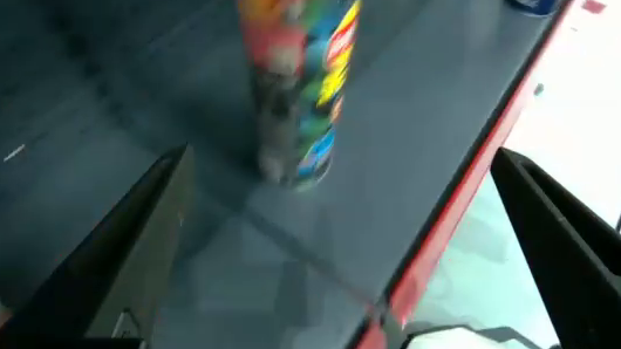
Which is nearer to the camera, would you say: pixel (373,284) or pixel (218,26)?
Pixel (373,284).
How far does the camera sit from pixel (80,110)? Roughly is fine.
334 millimeters.
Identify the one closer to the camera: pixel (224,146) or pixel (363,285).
Pixel (363,285).
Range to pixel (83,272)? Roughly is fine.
79 millimeters.
